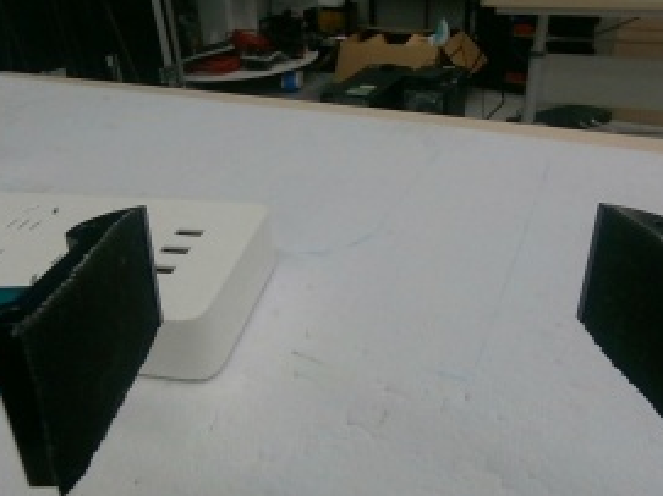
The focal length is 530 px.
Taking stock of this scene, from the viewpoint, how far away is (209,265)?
20.6cm

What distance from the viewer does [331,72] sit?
3.232 metres

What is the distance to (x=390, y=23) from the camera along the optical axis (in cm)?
310.2

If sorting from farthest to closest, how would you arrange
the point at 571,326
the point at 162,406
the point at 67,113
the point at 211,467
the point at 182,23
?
the point at 182,23 > the point at 67,113 > the point at 571,326 > the point at 162,406 > the point at 211,467

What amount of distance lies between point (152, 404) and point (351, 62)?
251.5cm

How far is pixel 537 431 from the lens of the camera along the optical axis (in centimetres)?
17.0

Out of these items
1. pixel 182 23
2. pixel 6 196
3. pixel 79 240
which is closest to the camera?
pixel 79 240

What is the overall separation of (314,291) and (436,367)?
2.68 inches

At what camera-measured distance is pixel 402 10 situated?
9.927 ft

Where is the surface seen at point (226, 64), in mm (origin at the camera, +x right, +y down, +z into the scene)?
(-559, -973, 2844)

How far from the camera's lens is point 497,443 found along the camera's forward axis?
0.545ft

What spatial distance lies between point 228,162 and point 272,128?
0.070m

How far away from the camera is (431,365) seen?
0.646 ft

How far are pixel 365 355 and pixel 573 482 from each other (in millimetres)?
81

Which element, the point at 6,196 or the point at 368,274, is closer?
the point at 368,274

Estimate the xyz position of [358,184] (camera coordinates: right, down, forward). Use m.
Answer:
(0.017, -0.039, 0.332)

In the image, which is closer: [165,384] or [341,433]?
[341,433]

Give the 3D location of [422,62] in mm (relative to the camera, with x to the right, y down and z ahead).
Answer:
(390, -802, 2318)

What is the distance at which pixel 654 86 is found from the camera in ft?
5.150

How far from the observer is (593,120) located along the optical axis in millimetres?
2120

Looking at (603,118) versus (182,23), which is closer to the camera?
(603,118)

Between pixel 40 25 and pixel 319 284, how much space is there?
147.6 centimetres

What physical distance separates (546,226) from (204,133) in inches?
10.63
